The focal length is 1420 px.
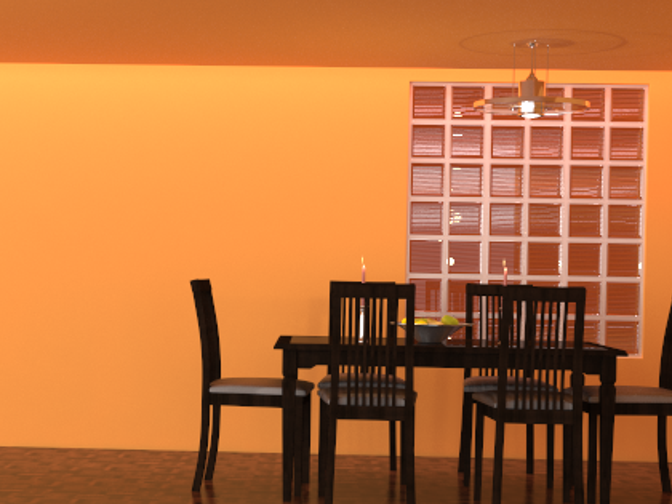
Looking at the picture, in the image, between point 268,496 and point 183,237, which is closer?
point 268,496

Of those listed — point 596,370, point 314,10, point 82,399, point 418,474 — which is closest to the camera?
point 314,10

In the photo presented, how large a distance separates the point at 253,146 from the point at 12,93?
3.76 feet

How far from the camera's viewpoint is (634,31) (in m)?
5.16

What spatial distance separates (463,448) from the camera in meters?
5.99

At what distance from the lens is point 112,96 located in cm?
652

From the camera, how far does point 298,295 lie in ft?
21.4

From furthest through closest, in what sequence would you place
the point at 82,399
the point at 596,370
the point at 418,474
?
the point at 82,399 → the point at 418,474 → the point at 596,370

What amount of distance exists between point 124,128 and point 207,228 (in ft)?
1.96

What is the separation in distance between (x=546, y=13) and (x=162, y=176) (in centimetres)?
230

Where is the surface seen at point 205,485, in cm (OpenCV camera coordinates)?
(-51, 90, 545)

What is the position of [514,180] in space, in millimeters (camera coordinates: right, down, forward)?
(812, -327, 6563)

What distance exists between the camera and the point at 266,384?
5.29 m

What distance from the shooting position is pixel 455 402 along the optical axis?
6.52 meters

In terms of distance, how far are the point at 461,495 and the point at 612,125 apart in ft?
6.75

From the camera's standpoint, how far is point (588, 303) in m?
6.56

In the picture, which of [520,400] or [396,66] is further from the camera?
[396,66]

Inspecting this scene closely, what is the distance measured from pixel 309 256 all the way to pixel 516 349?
1797 mm

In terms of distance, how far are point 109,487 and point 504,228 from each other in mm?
2271

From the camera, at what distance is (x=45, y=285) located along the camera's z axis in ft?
21.3

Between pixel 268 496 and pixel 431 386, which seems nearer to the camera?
pixel 268 496

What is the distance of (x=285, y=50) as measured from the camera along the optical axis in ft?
18.6

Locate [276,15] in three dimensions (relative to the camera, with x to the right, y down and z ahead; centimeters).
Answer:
(-21, -81, 491)
